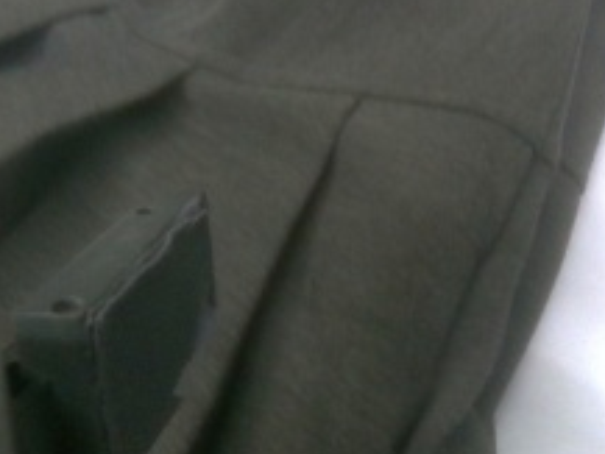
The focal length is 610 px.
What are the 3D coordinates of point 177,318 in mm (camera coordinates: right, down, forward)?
(-17, 13, 88)

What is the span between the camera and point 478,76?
17.8cm

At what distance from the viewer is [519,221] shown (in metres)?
0.168

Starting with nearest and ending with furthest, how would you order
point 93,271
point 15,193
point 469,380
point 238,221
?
point 93,271 → point 469,380 → point 238,221 → point 15,193

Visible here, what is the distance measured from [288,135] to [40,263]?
96 mm

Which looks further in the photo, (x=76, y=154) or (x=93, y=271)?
(x=76, y=154)

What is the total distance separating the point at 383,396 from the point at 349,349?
15 mm

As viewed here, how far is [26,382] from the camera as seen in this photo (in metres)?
0.073

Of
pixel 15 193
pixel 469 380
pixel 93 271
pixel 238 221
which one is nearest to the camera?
pixel 93 271

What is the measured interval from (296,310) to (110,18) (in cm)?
15.3

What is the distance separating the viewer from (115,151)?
22.9 centimetres

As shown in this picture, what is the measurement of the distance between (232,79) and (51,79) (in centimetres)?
7.7

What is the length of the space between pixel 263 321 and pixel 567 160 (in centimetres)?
10.3

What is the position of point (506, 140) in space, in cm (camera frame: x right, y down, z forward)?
(6.0, -2.5, 17.0)

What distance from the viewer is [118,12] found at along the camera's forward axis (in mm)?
253

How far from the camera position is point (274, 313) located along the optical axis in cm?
18.0

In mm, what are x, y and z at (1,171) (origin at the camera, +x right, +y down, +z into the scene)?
(-106, -21, 232)

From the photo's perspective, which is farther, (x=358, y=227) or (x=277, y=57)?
(x=277, y=57)

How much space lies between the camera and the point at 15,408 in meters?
0.068

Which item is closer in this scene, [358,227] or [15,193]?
[358,227]

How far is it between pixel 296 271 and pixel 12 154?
120 mm

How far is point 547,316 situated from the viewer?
0.178 metres

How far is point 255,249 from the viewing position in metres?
0.188
